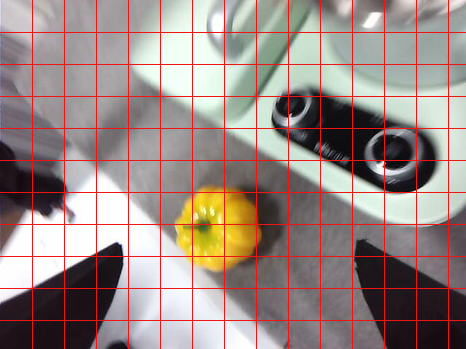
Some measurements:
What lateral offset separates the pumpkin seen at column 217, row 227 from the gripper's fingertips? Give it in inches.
Left: 0.8 inches.
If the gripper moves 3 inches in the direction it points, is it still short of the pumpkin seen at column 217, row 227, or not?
Yep.
